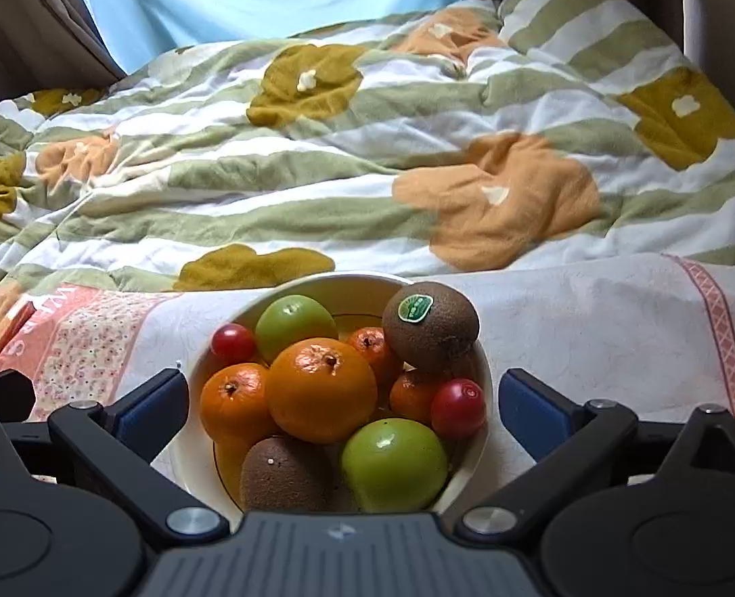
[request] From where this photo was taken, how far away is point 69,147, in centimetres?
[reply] 102.2 cm
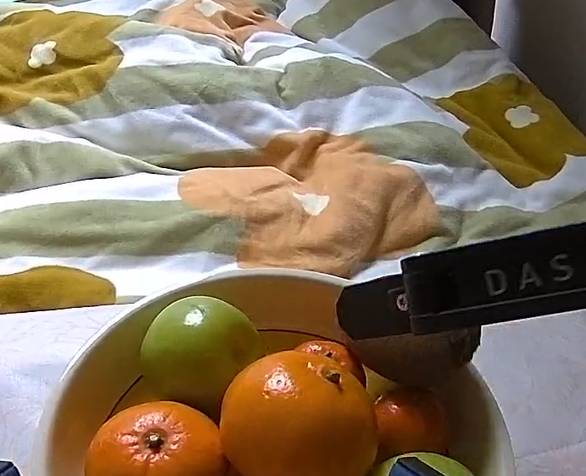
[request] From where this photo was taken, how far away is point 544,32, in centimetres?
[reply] 118.9 cm
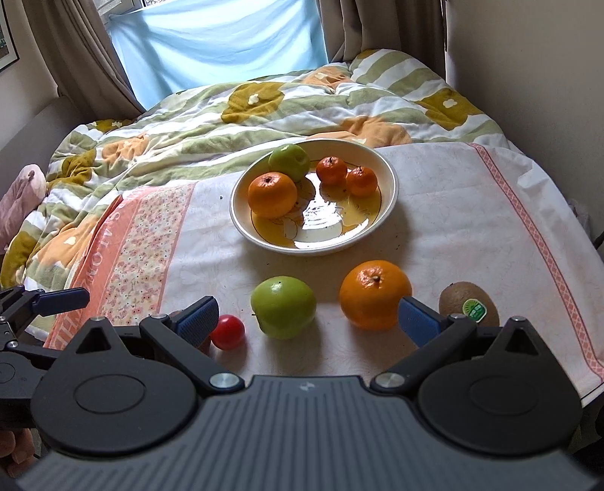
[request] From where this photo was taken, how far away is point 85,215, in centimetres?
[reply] 80.0 cm
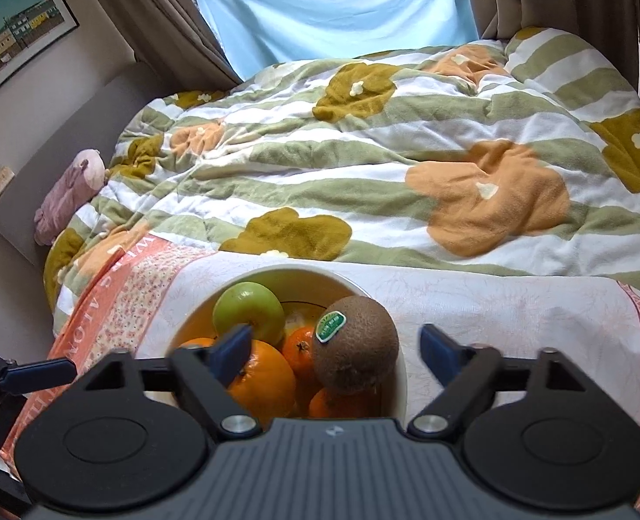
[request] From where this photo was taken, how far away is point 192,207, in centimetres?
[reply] 85.0 cm
